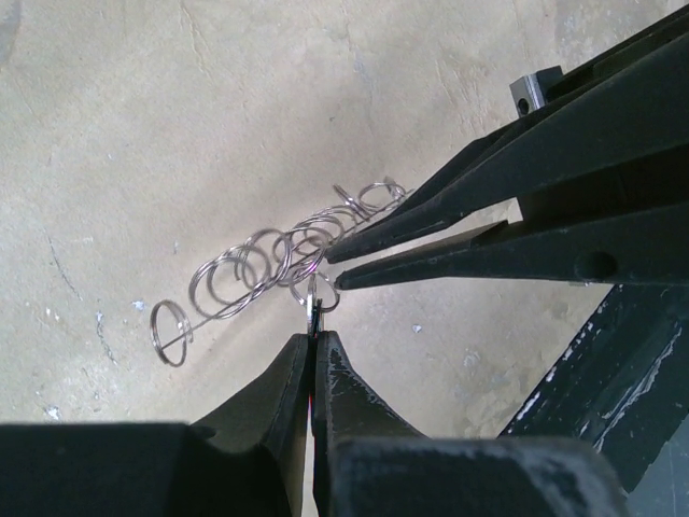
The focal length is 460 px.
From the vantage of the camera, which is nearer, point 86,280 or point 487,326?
point 86,280

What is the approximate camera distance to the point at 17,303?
0.235 meters

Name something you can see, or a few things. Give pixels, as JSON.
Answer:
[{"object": "thin pale wire", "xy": [257, 290]}]

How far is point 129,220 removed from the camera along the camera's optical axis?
0.248 m

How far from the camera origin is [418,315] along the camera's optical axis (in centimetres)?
29.4

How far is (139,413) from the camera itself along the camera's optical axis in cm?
25.2

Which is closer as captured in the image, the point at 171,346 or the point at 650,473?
the point at 171,346

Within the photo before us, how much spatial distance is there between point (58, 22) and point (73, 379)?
187 mm

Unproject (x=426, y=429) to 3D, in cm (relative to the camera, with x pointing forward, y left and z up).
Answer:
(29.9, -5.3, -11.1)

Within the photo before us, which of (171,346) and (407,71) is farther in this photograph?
(407,71)

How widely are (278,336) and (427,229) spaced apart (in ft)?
0.514

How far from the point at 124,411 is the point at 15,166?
0.140m

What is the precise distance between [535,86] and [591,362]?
0.236 metres

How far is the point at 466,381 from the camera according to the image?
305 mm

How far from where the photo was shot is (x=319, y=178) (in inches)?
10.82

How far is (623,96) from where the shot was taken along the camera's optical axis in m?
0.102

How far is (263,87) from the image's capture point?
265mm

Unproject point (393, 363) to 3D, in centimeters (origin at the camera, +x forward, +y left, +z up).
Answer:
(29.1, -3.1, -6.6)
